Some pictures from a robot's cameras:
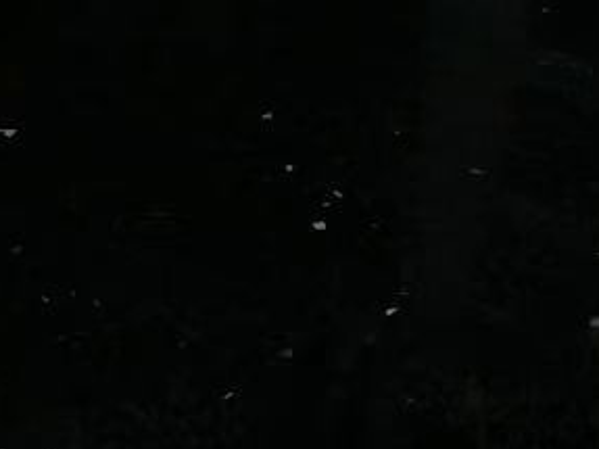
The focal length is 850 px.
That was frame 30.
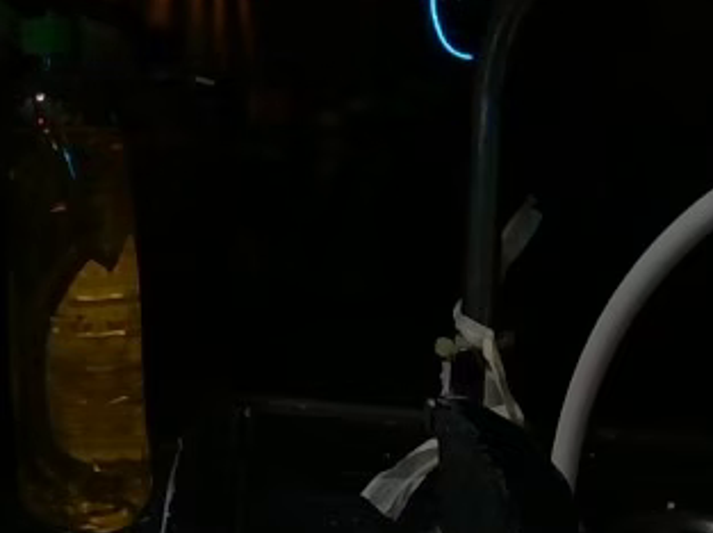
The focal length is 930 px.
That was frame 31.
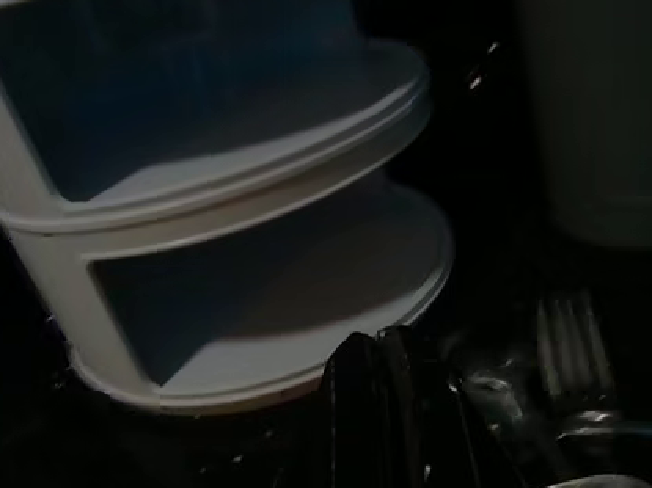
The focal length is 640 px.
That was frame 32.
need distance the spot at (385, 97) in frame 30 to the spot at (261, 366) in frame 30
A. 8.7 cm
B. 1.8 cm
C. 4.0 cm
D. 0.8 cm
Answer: A.
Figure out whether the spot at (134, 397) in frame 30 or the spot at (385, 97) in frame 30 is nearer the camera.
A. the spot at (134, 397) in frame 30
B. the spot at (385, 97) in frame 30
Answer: A.
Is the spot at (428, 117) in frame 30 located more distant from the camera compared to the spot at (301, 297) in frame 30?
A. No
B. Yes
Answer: B.
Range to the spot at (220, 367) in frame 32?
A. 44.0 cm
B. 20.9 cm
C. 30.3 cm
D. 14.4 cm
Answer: C.
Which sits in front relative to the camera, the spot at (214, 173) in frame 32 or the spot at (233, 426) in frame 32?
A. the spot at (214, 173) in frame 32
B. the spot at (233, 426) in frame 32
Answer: A.
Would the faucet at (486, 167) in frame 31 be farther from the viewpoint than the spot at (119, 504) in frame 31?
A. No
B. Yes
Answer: A.
